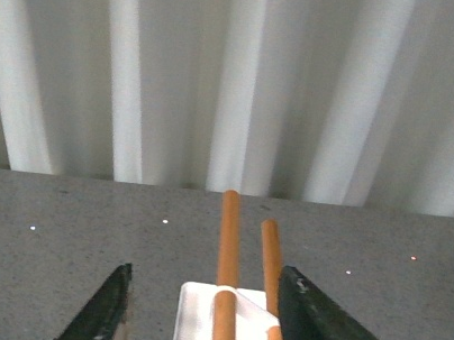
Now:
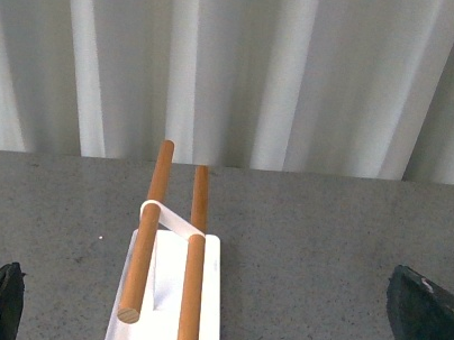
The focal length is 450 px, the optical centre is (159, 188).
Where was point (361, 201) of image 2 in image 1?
[437, 247]
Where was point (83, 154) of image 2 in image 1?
[117, 179]
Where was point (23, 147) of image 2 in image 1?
[49, 169]
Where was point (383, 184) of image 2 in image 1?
out of view
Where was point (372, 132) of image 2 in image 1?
[450, 166]
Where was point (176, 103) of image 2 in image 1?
[226, 128]
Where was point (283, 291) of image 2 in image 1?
out of view
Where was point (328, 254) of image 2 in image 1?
[409, 319]
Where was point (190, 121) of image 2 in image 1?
[241, 149]
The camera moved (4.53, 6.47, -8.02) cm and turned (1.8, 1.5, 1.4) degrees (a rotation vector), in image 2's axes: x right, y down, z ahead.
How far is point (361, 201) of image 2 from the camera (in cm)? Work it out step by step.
Match in image 1: (437, 247)
Lens distortion: small
Without the rotation = (437, 247) rotated by (-1.8, -1.5, -1.4) degrees = (424, 254)
Shift in x = 424 - 361 = 63 px
Pixels from centre = 424 - 159 = 265 px
Depth = (focal length * move right - pixels from centre * move ahead) / shift = (450 * 4.53 - 265 * (-8.02)) / 63 = (2038.5 - (-2125.3)) / 63 = 4163.8 / 63 = 66.1 cm
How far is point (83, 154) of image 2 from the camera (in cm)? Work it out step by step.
Match in image 1: (117, 179)
Lens distortion: small
Without the rotation = (117, 179) rotated by (-1.8, -1.5, -1.4) degrees = (105, 194)
Shift in y = 194 - 154 = 40 px
Pixels from centre = 194 - 188 = 6 px
Depth = (focal length * move down - pixels from centre * move ahead) / shift = (450 * 6.47 - 6 * (-8.02)) / 40 = (2911.5 - (-48.12)) / 40 = 2959.62 / 40 = 74.0 cm
